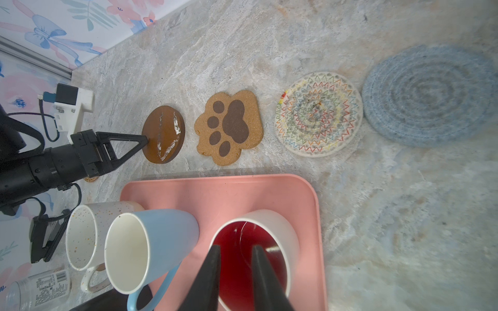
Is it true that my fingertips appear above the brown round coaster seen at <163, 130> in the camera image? no
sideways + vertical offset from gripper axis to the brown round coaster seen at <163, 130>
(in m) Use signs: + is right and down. [-0.151, 0.026]
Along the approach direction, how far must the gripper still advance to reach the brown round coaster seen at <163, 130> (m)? 0.270
